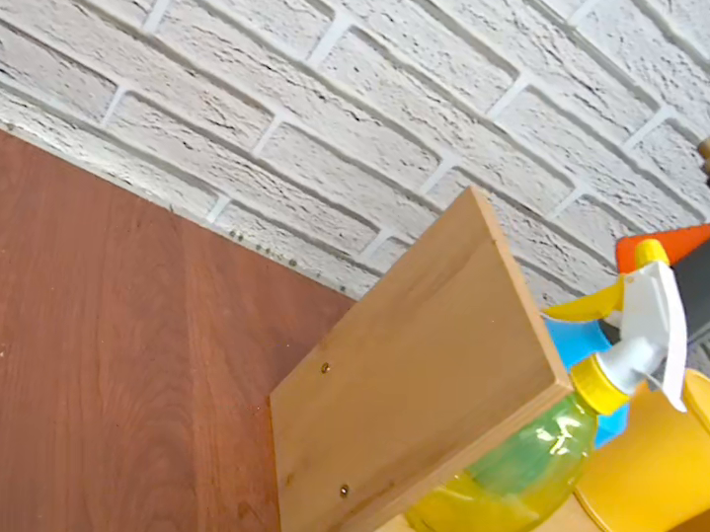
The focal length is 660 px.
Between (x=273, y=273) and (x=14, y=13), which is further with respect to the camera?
(x=273, y=273)

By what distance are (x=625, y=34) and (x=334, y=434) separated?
16.90 inches

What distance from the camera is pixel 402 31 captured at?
0.594m

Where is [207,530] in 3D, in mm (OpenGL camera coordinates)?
(-96, -160, -407)

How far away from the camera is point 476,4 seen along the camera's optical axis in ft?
1.953

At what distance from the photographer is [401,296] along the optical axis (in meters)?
0.444

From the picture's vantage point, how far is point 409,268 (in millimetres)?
450

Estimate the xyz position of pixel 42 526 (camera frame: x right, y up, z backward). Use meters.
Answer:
(-0.172, -0.135, -0.333)

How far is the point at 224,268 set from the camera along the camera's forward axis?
0.596 m

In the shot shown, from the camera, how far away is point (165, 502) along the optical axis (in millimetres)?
397

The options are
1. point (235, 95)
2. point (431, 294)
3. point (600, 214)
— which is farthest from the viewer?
point (600, 214)

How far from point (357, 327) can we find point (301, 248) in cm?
25.7

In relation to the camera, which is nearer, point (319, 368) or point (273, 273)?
point (319, 368)

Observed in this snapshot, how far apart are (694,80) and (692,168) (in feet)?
0.328

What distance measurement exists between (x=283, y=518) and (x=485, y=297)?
0.657ft

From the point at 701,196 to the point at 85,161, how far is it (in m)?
0.639

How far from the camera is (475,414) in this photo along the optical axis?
0.360 meters

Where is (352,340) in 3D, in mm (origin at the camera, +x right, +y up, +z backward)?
(-6, -50, -470)

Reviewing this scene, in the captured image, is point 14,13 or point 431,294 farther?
point 14,13

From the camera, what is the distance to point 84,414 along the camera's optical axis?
0.397 meters

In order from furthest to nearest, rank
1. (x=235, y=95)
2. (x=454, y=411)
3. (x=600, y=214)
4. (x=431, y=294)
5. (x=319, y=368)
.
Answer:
(x=600, y=214) > (x=235, y=95) > (x=319, y=368) > (x=431, y=294) > (x=454, y=411)

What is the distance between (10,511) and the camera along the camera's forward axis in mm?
326

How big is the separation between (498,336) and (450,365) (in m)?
0.033
